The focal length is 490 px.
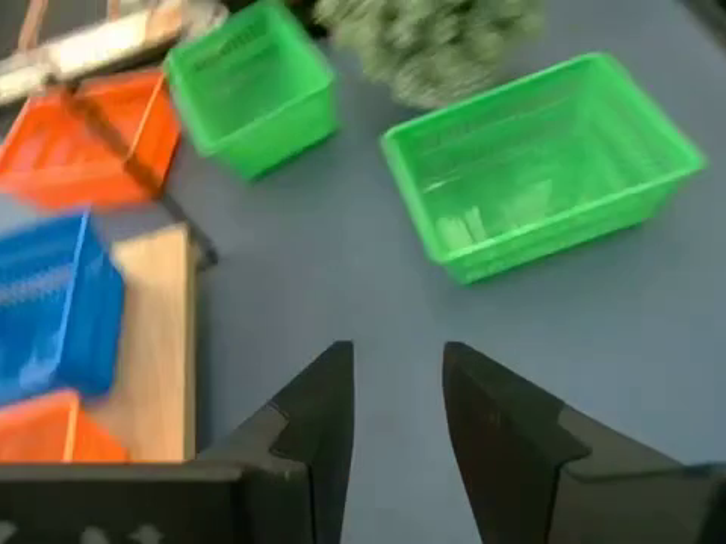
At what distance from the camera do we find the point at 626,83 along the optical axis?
0.970 ft

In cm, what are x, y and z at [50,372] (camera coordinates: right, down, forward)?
(-15.7, 5.1, 24.1)

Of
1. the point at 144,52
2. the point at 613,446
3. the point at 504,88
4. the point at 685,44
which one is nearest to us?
the point at 613,446

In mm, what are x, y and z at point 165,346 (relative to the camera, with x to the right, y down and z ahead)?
(-122, 46, 298)

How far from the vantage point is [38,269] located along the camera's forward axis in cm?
32.5

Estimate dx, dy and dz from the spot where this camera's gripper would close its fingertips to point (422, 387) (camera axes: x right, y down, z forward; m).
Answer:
(0.027, 0.048, 0.180)

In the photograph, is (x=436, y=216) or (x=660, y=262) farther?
(x=436, y=216)

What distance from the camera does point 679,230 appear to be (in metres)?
0.301

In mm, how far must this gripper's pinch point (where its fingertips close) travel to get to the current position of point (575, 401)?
197

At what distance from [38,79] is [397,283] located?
526mm

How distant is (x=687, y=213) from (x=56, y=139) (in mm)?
546

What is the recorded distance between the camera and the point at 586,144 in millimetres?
344

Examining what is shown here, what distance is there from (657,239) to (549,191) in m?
0.072

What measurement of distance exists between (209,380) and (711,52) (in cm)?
43.3

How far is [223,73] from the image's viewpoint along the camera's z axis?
468mm

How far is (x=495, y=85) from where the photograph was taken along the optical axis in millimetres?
396

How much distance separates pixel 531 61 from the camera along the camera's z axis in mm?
402

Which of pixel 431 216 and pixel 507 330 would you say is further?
pixel 431 216

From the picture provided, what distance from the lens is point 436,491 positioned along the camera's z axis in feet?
0.854

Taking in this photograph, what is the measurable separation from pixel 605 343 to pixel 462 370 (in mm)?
223

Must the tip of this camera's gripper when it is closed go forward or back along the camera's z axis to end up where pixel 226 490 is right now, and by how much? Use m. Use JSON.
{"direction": "back", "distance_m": 0.075}

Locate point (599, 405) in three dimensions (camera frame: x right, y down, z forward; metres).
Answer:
(0.127, 0.072, 0.263)

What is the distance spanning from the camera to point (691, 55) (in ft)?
1.204

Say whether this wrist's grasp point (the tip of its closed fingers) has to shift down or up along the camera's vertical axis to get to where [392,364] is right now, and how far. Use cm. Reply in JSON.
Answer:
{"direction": "down", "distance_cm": 3.7}

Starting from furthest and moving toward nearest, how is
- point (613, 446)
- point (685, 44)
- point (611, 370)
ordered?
1. point (685, 44)
2. point (611, 370)
3. point (613, 446)

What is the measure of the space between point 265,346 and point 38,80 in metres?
0.480

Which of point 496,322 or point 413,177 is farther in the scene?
point 413,177
